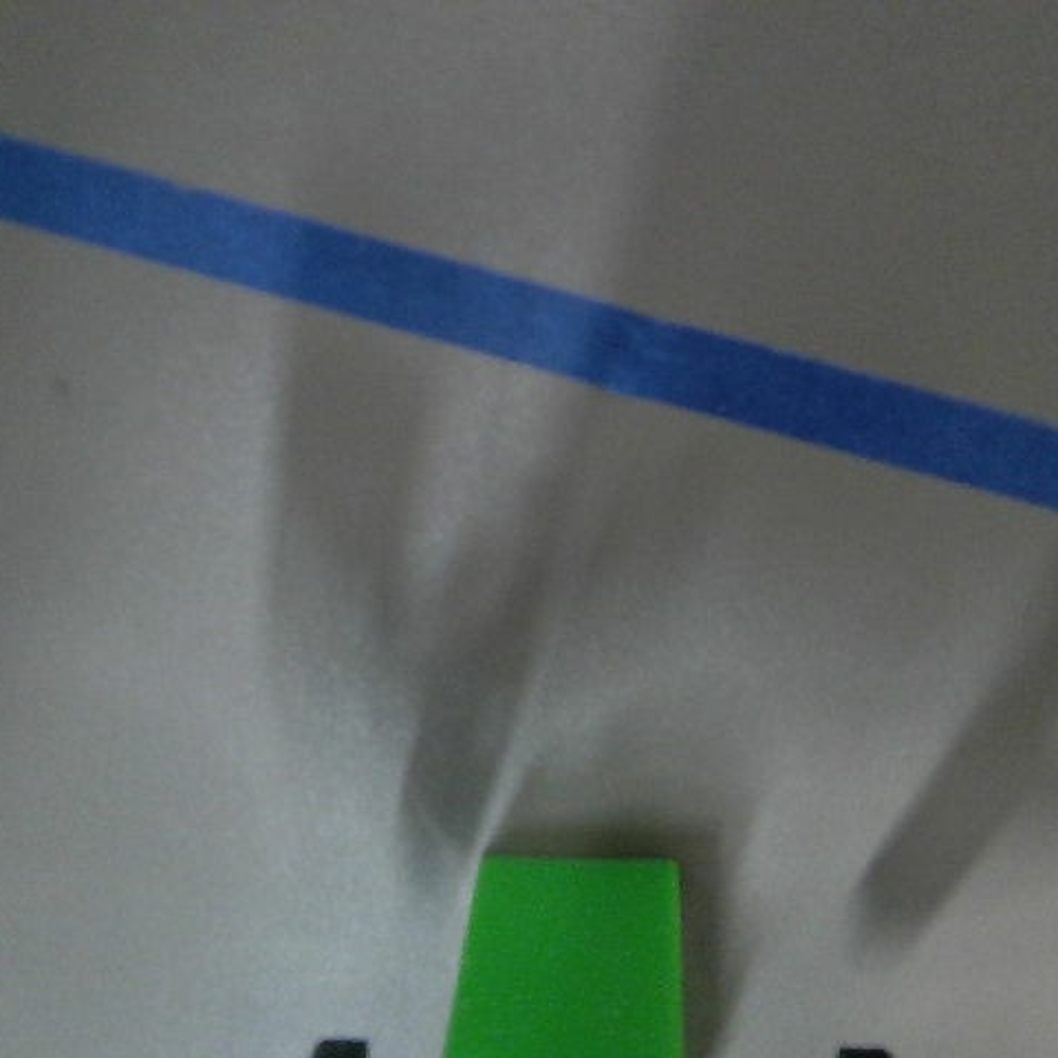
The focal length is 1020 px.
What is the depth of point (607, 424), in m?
0.124
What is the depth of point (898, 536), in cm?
12.7
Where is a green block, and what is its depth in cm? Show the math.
Location: (569, 970)
Opposite edges: (463, 957), (679, 957)
Size in the image = 679 - 463 = 216 px
Real size ~ 3.0 cm
Depth = focal length * real size / size in the image = 1020 * 3.0 / 216 = 14.2 cm
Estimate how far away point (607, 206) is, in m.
0.112
